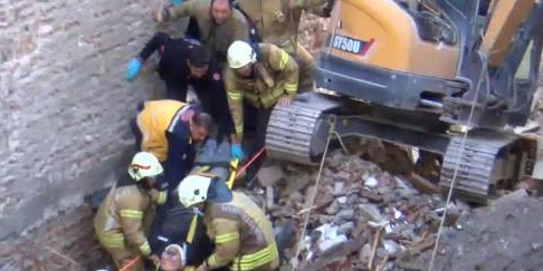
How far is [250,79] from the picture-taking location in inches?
461

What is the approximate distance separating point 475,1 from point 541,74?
12.3ft

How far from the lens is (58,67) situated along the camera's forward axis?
10948 millimetres

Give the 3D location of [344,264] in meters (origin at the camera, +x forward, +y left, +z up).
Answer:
(10.81, -0.59, -1.04)

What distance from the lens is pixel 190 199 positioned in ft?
33.2

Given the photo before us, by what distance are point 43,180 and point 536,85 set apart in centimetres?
435

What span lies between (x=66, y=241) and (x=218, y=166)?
143 centimetres

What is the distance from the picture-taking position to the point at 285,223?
11220 mm

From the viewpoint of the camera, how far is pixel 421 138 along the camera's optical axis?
37.7 feet

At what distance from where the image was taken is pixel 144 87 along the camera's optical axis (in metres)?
12.2

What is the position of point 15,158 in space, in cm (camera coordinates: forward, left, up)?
(1051, 201, -18)

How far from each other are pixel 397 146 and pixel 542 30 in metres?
1.69

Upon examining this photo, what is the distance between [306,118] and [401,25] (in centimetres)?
116

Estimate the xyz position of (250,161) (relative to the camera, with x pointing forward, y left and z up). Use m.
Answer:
(11.91, 0.18, -0.23)

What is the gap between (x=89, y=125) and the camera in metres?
11.5

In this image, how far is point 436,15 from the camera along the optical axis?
36.4 feet

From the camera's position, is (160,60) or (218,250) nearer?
(218,250)

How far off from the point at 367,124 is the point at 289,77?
0.80 m

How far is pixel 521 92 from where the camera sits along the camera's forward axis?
11498mm
